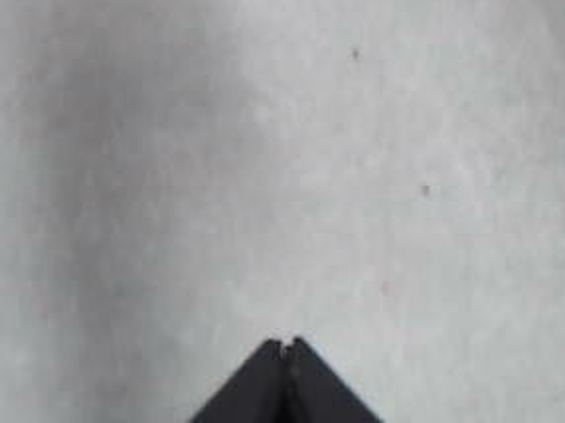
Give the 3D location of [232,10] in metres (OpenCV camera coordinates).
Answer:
(-0.024, -0.095, 0.422)

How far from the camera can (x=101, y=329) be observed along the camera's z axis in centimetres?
38.2

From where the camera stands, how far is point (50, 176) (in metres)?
0.395

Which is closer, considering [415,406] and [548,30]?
[415,406]

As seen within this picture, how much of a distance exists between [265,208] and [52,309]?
0.333 feet

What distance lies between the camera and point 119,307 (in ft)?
1.261

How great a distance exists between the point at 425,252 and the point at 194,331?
0.109 metres

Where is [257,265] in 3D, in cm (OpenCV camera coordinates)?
(-1.1, 2.4, 39.4)

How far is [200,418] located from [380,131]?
321mm

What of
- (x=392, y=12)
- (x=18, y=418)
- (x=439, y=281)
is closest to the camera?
(x=18, y=418)

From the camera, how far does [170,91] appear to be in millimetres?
410

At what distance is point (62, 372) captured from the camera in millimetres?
376

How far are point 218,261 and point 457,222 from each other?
11.0cm

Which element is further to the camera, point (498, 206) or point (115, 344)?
point (498, 206)

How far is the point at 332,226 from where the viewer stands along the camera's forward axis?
0.402m

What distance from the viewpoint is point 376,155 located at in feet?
1.350

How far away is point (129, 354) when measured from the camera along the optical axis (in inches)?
14.96

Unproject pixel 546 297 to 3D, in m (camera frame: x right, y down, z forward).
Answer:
(0.118, 0.038, 0.403)

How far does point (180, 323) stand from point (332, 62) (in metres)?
0.141

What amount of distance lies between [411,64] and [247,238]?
0.379 feet

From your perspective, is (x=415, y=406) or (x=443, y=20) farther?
(x=443, y=20)

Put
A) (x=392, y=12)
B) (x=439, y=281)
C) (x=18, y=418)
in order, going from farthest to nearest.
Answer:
(x=392, y=12)
(x=439, y=281)
(x=18, y=418)

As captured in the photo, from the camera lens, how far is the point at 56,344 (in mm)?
378
